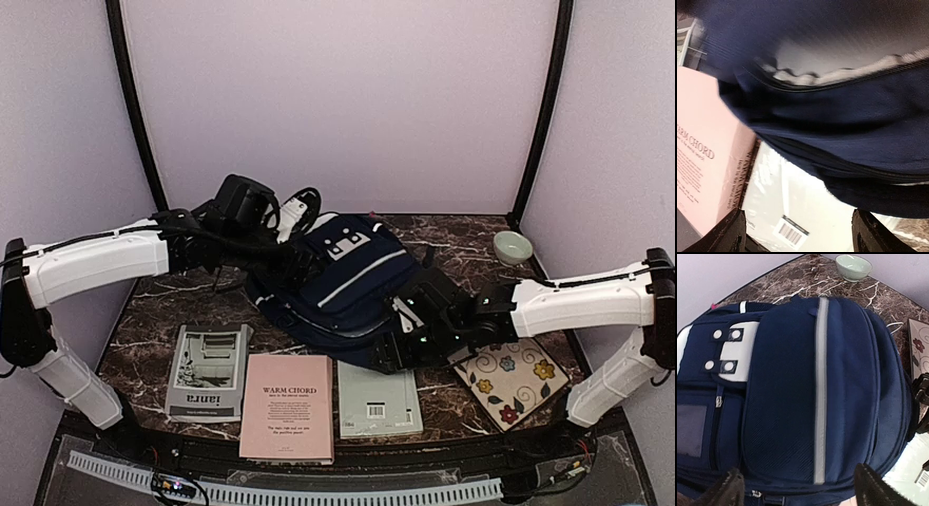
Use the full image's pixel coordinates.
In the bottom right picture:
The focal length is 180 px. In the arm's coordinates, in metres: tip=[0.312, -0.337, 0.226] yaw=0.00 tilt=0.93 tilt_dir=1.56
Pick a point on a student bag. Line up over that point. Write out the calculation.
Student bag: at (805, 388)
Going straight down, the gripper lands at: (798, 474)
Offset right in the image: about 0.009 m
Offset up in the image: about 0.095 m
Image right, in the arm's axes = (cos(yaw), sin(yaw)) = (cos(0.00), sin(0.00)) = (1.000, 0.000)
Image up, in the arm's axes = (-sin(yaw), cos(yaw)) = (0.000, 1.000)
Move = offset right * image right + offset up * image up = 0.009 * (1.000, 0.000) + 0.095 * (0.000, 1.000) = (0.009, 0.095) m
Goal = tip + move = (0.312, -0.337) + (0.009, 0.095) = (0.321, -0.242) m
Distance to move = sqrt(0.009^2 + 0.095^2) = 0.095 m
Lined up already (within 0.02 m)? 0.095 >= 0.02, so no
